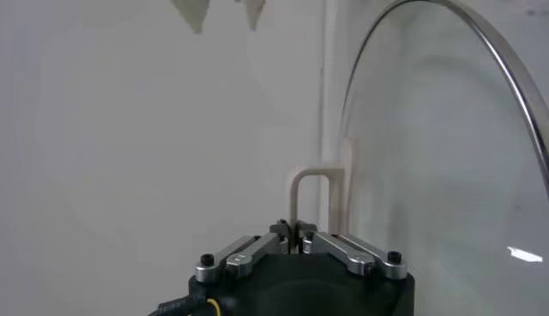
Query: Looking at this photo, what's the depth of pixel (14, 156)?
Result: 57.0 centimeters
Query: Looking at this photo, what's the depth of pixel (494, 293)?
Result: 14.1 centimeters
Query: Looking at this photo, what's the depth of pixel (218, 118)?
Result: 58.7 centimeters
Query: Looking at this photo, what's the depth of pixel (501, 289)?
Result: 13.6 centimeters
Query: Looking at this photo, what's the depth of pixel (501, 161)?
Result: 13.6 centimeters
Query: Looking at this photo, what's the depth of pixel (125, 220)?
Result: 59.7 centimeters
